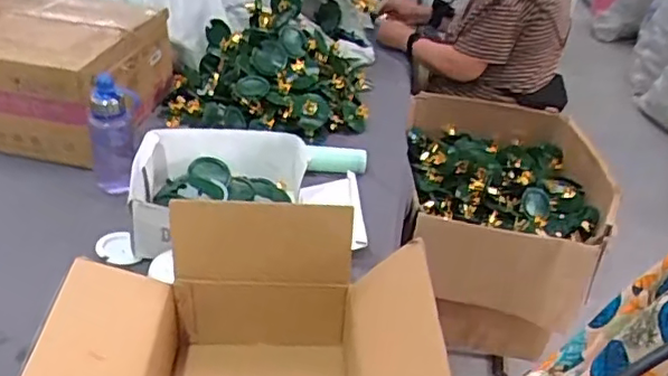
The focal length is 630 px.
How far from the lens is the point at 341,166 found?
1.24 metres

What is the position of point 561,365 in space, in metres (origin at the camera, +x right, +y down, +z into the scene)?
(0.112, 0.087, 0.306)

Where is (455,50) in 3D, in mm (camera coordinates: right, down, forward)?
(278, -312, 1432)

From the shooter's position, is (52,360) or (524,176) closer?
(52,360)

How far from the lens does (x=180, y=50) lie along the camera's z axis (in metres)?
1.58

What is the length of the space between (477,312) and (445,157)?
0.40m

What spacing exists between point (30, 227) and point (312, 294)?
53.7 cm

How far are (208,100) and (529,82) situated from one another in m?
0.77

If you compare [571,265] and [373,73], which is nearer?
[571,265]

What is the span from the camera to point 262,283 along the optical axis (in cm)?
84.0

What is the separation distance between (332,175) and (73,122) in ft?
1.66

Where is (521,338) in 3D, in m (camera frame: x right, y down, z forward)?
(0.389, 0.312, 1.293)

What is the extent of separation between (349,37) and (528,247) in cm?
80.0

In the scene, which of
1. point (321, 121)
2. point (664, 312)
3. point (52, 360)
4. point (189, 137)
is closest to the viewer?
point (664, 312)

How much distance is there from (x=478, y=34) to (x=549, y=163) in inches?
13.25

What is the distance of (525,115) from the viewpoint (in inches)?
58.94

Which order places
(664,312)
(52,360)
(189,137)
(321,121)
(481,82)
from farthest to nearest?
(481,82) → (321,121) → (189,137) → (52,360) → (664,312)

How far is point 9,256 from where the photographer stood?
1.01 metres

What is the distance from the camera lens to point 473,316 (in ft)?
4.17

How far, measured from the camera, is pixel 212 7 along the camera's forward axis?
1.64m

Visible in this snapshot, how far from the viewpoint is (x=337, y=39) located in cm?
162.3

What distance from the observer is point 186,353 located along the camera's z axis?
0.90 metres

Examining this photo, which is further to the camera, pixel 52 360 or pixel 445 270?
pixel 445 270
